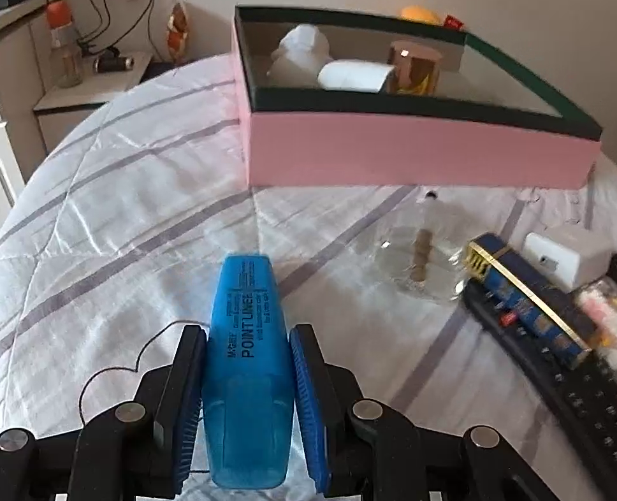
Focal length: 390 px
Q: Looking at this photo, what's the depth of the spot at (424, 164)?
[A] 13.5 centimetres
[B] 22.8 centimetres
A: [B] 22.8 centimetres
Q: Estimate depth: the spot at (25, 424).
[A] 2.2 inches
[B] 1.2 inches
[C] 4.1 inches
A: [C] 4.1 inches
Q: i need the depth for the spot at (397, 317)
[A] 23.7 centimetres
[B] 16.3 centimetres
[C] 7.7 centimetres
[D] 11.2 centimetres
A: [B] 16.3 centimetres
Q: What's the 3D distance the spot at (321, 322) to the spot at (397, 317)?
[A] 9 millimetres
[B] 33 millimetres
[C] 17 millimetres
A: [B] 33 millimetres
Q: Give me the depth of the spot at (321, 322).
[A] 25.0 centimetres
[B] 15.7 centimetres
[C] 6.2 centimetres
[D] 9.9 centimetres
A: [B] 15.7 centimetres
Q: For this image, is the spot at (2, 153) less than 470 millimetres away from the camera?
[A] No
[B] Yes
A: [A] No
